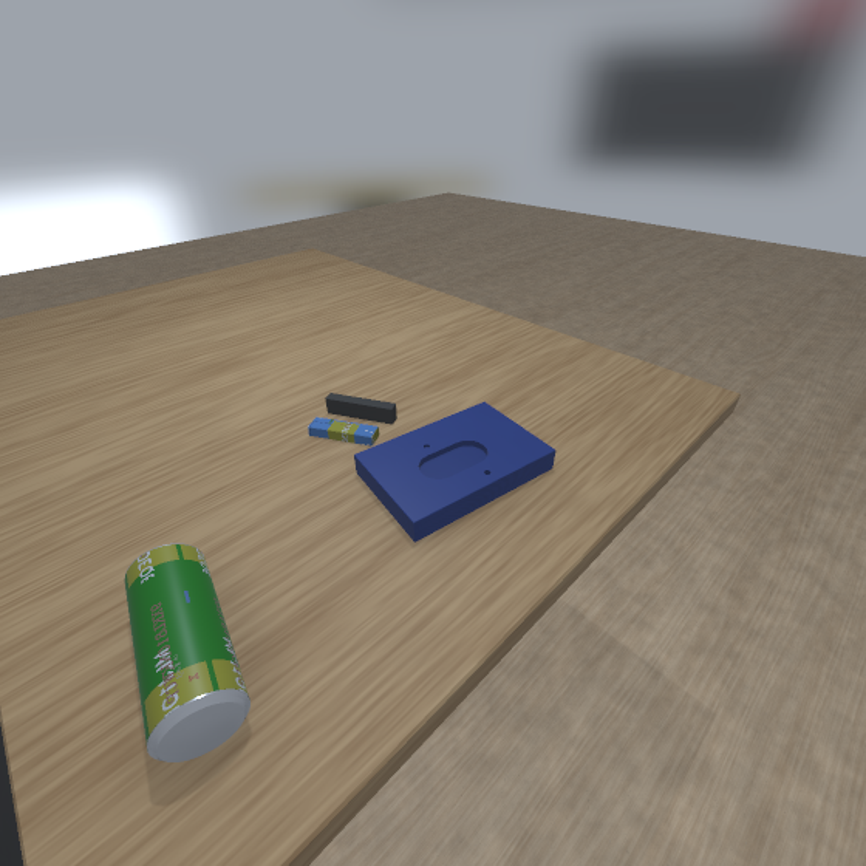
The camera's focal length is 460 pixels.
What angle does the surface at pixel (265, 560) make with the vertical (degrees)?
90
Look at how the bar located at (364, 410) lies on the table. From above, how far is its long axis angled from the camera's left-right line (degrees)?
18
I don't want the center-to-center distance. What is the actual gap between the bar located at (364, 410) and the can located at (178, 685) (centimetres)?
24
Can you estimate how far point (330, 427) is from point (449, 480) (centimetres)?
17
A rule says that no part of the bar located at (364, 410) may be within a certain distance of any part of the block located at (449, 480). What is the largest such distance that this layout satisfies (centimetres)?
5
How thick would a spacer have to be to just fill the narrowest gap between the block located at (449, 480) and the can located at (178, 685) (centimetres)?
15
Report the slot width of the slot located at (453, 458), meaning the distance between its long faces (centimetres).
4
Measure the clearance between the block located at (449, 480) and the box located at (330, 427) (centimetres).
3
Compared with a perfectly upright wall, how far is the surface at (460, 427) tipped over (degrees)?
90
